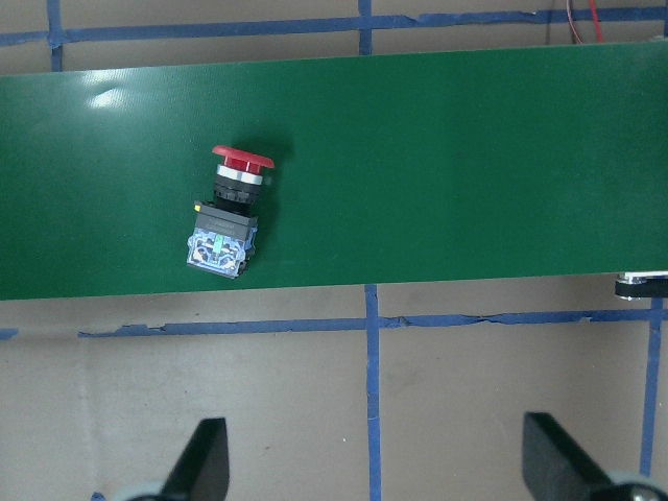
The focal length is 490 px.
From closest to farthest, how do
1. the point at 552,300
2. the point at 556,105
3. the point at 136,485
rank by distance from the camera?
the point at 556,105 → the point at 552,300 → the point at 136,485

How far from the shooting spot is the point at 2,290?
1.089ft

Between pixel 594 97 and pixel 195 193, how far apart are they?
0.27m

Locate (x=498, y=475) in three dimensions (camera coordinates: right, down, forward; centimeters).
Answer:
(14.2, 19.8, 42.5)

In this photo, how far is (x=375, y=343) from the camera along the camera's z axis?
410mm

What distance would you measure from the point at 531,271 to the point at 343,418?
20.3 cm

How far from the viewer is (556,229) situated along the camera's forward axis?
0.32 m

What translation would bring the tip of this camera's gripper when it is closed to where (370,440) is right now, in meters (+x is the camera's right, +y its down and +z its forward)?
(0.018, 0.108, 0.262)

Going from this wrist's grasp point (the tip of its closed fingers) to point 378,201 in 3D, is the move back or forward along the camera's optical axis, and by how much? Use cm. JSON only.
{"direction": "forward", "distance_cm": 16.3}

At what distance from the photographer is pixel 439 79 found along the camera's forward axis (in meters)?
0.31

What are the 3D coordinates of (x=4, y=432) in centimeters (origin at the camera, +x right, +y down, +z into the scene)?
(-29.1, 16.0, 42.3)

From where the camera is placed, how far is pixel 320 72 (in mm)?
314

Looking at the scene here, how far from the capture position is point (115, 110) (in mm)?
319

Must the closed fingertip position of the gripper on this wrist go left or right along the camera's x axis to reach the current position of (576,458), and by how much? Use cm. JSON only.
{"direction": "right", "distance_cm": 4.6}

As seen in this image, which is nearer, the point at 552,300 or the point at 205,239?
the point at 205,239

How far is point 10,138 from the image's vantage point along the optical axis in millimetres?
321

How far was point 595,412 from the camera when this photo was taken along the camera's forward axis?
41.7 cm

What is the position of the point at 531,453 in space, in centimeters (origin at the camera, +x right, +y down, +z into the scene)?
(5.6, 5.8, 13.8)

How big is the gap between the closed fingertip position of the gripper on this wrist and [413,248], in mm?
180

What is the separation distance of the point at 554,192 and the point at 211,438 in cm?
27.6

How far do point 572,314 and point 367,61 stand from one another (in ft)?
0.87

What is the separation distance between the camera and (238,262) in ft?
1.04

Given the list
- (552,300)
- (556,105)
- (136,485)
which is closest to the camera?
(556,105)

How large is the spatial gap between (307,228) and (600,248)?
19.6 centimetres

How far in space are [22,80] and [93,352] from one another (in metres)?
0.22

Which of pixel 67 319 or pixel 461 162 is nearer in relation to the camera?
pixel 461 162

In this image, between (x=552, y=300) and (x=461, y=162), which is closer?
(x=461, y=162)
